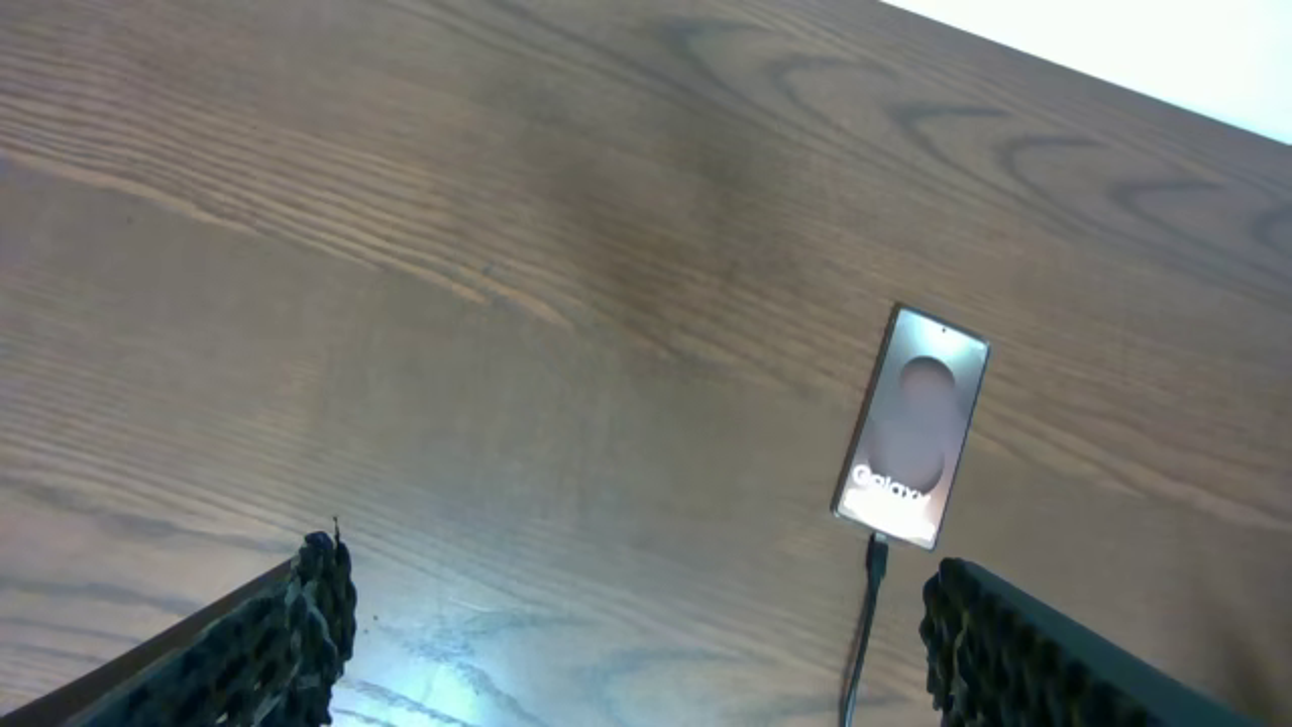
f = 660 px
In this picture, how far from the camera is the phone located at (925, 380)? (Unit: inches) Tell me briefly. In camera coordinates, the phone located at (925, 380) has a depth of 18.7 inches.
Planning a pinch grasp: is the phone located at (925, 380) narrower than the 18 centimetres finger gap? yes
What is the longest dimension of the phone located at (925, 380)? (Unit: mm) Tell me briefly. The overall length of the phone located at (925, 380) works out to 159 millimetres.
